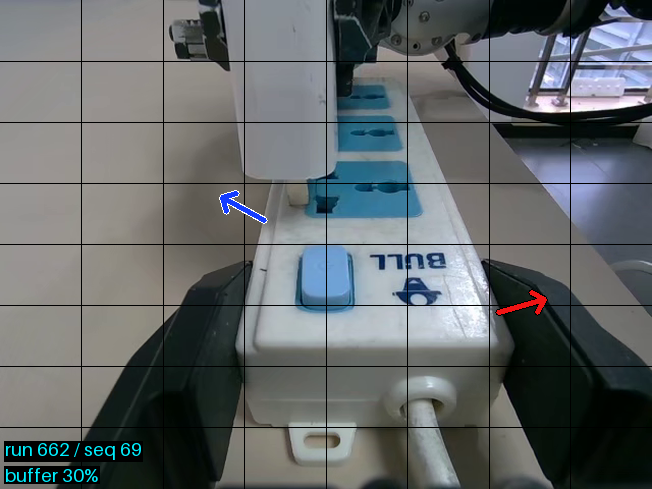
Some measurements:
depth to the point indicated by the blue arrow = 6.9 inches
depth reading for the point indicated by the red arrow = 2.9 inches
